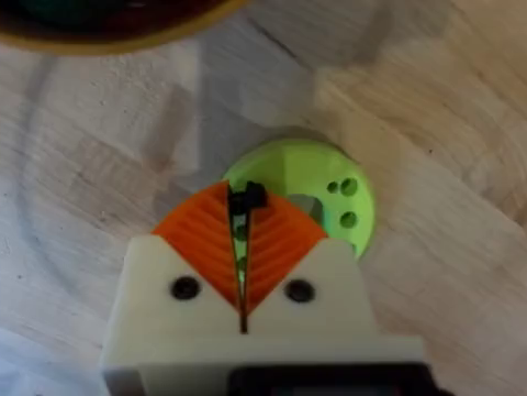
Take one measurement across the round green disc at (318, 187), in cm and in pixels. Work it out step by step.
Physical size: about 7.6 cm
Endpoints: (252, 150), (374, 218)
Apparent size = sqrt((374 - 252)^2 + (218 - 150)^2) = 140 px
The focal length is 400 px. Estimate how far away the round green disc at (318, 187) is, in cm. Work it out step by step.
Depth = focal length * physical size / apparent size = 400 * 7.6 / 140 = 21.7 cm
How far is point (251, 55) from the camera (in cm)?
20.4
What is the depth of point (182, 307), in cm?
13.2
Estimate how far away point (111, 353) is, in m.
0.116
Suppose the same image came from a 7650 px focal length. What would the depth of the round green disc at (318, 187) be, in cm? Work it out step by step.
Depth = focal length * physical size / apparent size = 7650 * 7.6 / 140 = 415.3 cm
